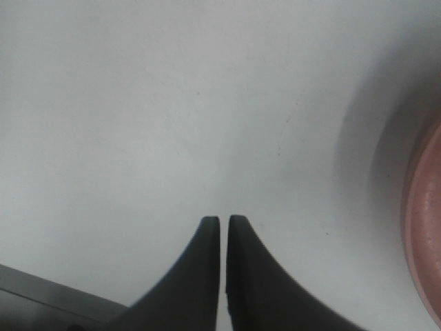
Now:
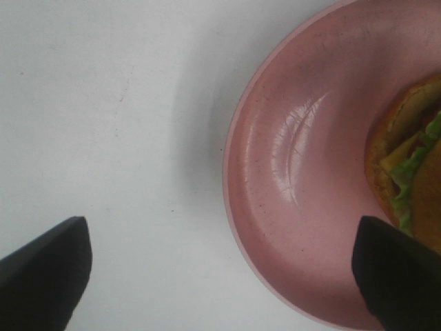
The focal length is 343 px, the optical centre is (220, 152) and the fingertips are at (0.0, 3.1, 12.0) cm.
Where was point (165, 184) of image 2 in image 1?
[322, 205]
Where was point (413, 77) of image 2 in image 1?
out of view
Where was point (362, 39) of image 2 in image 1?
out of view
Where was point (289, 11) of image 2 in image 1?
out of view
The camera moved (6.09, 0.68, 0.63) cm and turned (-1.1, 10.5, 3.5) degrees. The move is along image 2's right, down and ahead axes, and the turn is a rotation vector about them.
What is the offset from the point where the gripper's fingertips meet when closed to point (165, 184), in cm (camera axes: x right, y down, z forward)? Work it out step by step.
In image 1: (322, 205)
Lens distortion: small
Corrected for the turn = (322, 205) rotated by (1.1, -10.5, -3.5) degrees = (259, 192)
Disparity in x = 259 − 165 = 94 px
Pixels from centre = 259 − 220 = 39 px
Depth = (focal length × move right − pixels from centre × move ahead) ÷ disparity = (343 × 6.09 − 39 × 0.63) ÷ 94 = (2088.87 − 24.57) ÷ 94 = 2064.3 ÷ 94 = 22.0 cm
Right of the camera = (x − centre x) × depth ÷ focal length = (165 − 220) × 22.0 ÷ 343 = -3.5 cm
Down from the camera = (y − centre y) × depth ÷ focal length = (184 − 152) × 22.0 ÷ 343 = 2.1 cm
From the fingertips = (right, down, depth) − fingertips = (-3.5, 2.1, 22.0) − (0.0, 3.1, 12.0) = (-3.5, -1.0, 10.0) cm
Would the fingertips close on that exact spot? no
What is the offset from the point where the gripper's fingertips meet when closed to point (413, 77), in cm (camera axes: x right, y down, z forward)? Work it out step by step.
In image 1: out of view, so can't triangulate
Depth by eye ≈ 20.9 cm
Right of the camera ≈ 11.6 cm
Down from the camera ≈ -4.5 cm
From the fingertips = (right, down, depth) − fingertips = (11.6, -4.5, 20.9) − (0.0, 3.1, 12.0) = (11.6, -7.6, 8.9) cm
Would the fingertips close on that exact spot? no
